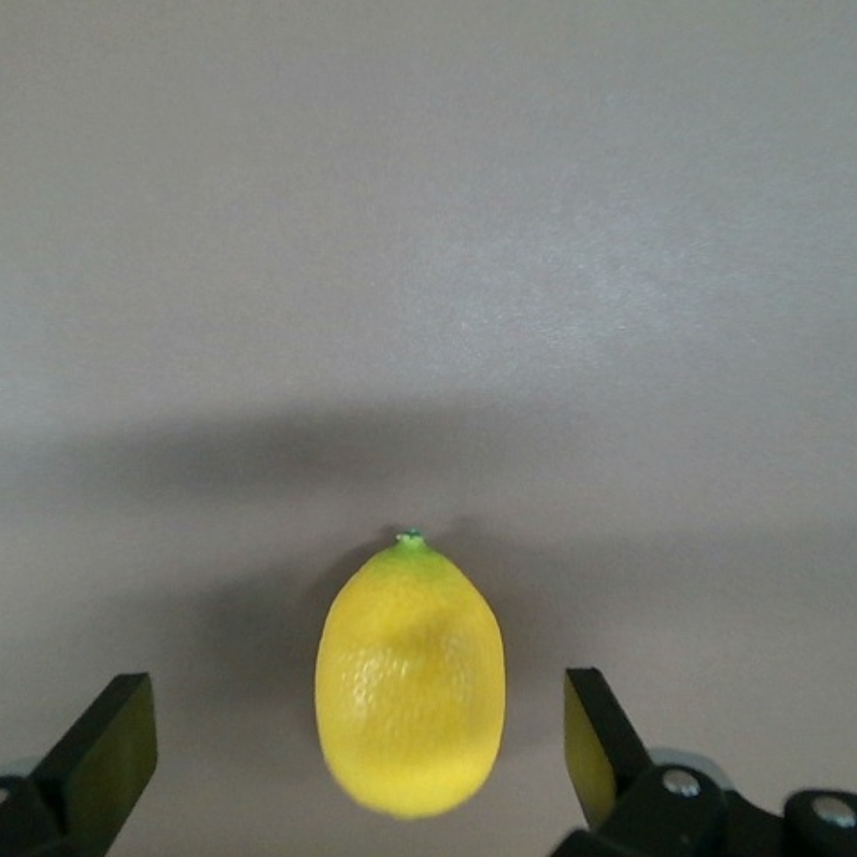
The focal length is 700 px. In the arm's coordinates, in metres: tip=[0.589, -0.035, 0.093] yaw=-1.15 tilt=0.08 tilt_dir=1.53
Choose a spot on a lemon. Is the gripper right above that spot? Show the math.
Lemon: at (410, 677)
Spot straight below the gripper: (380, 616)
Offset right in the image ≈ 0.009 m
Offset up in the image ≈ -0.015 m
Image right, in the arm's axes = (cos(yaw), sin(yaw)) = (cos(-1.15), sin(-1.15)) = (0.408, -0.913)
Image up, in the arm's axes = (-sin(yaw), cos(yaw)) = (0.913, 0.408)
Move = offset right * image right + offset up * image up = 0.009 * (0.408, -0.913) + (-0.015) * (0.913, 0.408) = (-0.010, -0.014) m
New position = tip + move = (0.589, -0.035) + (-0.010, -0.014) = (0.579, -0.049) m
Distance to move = sqrt((-0.010)^2 + (-0.014)^2) = 0.017 m
Lined up (within 0.02 m)? 0.017 < 0.02, so yes
